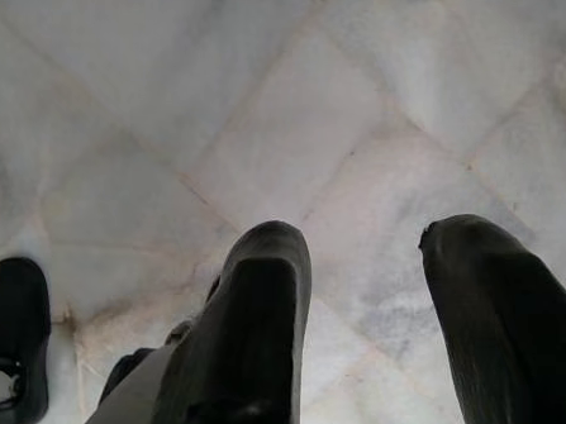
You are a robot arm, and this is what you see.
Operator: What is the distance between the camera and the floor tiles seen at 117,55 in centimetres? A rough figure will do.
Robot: In this image, the depth of the floor tiles seen at 117,55 is roughly 64 cm.
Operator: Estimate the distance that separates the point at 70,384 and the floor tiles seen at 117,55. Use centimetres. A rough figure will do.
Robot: Measured point to point, the point at 70,384 and the floor tiles seen at 117,55 are 41 cm apart.
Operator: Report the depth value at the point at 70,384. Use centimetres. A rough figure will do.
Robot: The z-distance from the camera to the point at 70,384 is 64 cm.
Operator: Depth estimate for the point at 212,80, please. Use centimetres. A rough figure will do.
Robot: In this image, the depth of the point at 212,80 is roughly 65 cm.
